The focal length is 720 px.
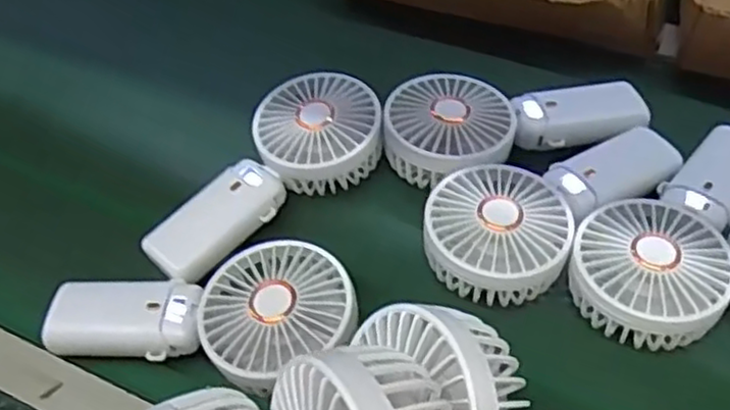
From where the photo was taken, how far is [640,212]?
1.416 ft

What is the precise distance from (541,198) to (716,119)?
6.49 inches

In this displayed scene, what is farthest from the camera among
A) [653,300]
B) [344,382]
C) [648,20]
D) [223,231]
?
[648,20]

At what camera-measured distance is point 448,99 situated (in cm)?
48.8

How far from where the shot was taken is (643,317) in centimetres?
39.1

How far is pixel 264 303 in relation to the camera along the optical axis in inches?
16.11

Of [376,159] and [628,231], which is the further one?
[376,159]

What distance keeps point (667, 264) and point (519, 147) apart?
135 mm

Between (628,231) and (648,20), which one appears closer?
(628,231)

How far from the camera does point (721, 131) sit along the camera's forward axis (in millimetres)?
489

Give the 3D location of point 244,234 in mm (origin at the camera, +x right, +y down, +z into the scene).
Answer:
(-77, 19, 463)

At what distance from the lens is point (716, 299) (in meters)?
0.39

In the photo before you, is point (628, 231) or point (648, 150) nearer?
point (628, 231)

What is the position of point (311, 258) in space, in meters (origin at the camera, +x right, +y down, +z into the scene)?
(-0.031, 0.031, 0.423)

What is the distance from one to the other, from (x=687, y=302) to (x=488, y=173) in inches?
5.41

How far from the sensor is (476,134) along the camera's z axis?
0.47 metres

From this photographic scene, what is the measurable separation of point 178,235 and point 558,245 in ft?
0.77

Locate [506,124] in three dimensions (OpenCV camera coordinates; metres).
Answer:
(0.094, -0.053, 0.480)

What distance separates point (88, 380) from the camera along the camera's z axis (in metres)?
0.43

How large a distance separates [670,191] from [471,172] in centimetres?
12.6

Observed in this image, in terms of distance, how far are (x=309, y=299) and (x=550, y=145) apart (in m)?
0.20

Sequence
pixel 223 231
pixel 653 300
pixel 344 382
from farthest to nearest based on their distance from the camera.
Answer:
pixel 223 231 > pixel 653 300 > pixel 344 382

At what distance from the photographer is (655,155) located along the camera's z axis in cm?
48.0
